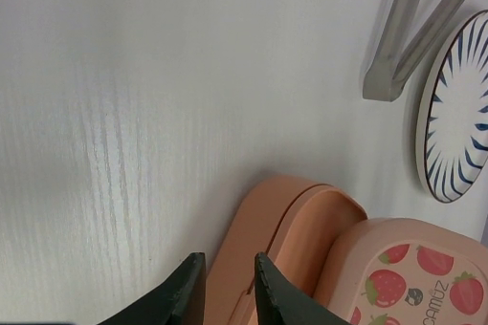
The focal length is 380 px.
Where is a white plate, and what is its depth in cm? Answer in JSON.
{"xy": [467, 83], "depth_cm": 41.1}
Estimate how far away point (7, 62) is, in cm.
15.3
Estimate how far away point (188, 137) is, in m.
0.217
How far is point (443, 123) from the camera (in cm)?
39.9
